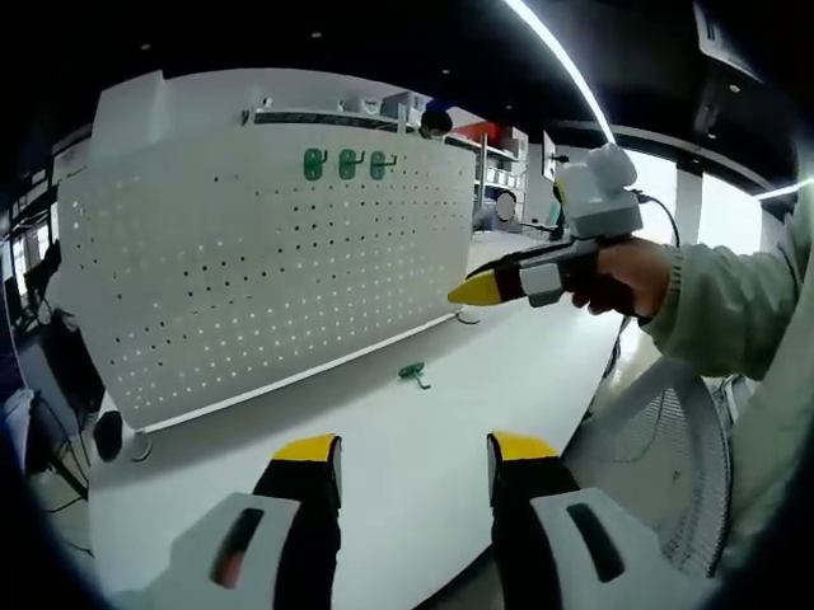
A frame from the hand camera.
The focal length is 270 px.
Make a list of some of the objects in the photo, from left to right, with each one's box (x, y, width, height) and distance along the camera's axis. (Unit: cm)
- white pegboard: [59, 125, 415, 303]; 25.2 cm
- green hook: [304, 149, 24, 31]; 29.2 cm
- green hook: [338, 149, 27, 30]; 32.4 cm
- green hook: [370, 151, 27, 29]; 35.6 cm
- green hook: [398, 362, 33, 28]; 41.7 cm

